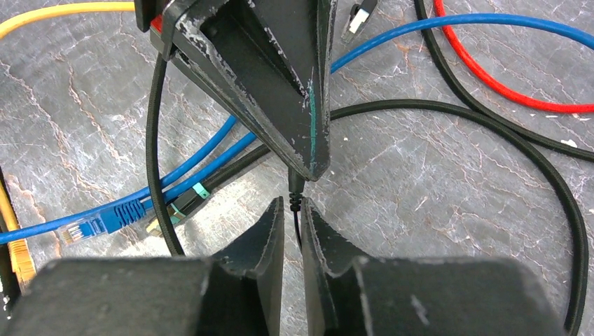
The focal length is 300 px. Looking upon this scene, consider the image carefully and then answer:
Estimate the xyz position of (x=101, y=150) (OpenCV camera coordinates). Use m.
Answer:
(-0.137, -0.013, 0.212)

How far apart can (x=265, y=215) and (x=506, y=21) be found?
20.2 centimetres

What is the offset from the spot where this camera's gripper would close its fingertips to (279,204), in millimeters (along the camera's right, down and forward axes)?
(-6, -2, -19)

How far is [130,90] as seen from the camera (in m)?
0.22

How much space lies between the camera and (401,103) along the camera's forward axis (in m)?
0.21

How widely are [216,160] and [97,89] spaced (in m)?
0.11

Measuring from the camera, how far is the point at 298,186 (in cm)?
14.6

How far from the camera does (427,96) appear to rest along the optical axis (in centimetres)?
21.8

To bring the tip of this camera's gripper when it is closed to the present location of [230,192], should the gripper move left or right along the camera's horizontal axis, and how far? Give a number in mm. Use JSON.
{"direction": "left", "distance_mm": 42}

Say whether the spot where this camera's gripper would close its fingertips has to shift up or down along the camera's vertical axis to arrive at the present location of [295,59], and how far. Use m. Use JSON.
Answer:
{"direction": "up", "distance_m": 0.061}

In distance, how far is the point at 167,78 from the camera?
226 millimetres

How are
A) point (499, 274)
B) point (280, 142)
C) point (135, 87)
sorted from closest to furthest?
point (499, 274) → point (280, 142) → point (135, 87)

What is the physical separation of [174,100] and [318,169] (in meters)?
0.14

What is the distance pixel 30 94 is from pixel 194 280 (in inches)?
10.92

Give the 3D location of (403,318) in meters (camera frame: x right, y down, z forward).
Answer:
(0.011, 0.015, 0.030)

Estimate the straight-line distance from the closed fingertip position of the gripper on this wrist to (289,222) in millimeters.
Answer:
50

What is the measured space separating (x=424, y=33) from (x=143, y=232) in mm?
247

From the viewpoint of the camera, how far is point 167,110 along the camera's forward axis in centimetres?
21.9

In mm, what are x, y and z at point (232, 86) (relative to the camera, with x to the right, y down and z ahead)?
(-22, -29, 107)

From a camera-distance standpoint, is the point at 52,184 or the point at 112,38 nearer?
the point at 52,184

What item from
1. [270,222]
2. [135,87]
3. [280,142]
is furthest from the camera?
[135,87]

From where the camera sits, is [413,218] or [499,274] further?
[413,218]

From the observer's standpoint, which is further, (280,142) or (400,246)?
(400,246)

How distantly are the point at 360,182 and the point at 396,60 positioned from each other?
0.10 metres

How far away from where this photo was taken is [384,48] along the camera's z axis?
0.23m

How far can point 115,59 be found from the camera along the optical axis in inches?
9.13

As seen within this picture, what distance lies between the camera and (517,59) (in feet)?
0.74
